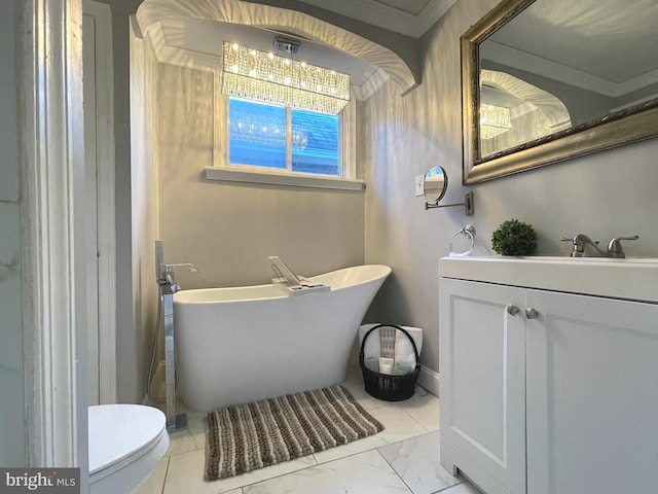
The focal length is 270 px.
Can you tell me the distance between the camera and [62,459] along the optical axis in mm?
314

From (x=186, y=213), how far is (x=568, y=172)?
85.8 inches

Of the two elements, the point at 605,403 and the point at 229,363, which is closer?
the point at 605,403

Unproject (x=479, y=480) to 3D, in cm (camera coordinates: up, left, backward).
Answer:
(-79, -51, -91)

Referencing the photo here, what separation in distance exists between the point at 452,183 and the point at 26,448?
1.72 metres

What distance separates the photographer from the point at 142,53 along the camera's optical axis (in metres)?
1.50

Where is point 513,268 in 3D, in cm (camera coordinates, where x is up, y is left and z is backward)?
(-6, -56, -82)

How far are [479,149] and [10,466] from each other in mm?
1698

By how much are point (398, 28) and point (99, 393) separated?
99.5 inches

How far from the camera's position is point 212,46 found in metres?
1.92

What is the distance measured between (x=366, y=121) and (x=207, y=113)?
1.35 metres

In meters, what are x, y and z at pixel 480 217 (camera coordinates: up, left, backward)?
(0.15, -0.78, -1.38)

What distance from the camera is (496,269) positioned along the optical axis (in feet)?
2.85

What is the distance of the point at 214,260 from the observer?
2035 millimetres

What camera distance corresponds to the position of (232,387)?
1469 millimetres

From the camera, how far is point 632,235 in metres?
0.87

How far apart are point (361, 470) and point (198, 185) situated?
1.97 metres

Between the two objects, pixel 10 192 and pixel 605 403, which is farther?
pixel 605 403

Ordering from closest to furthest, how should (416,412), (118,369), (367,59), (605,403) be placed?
(605,403), (118,369), (416,412), (367,59)

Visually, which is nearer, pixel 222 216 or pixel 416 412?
pixel 416 412

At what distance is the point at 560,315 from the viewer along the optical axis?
707 millimetres

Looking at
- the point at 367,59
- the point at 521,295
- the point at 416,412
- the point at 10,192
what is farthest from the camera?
the point at 367,59

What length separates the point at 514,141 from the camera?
121cm
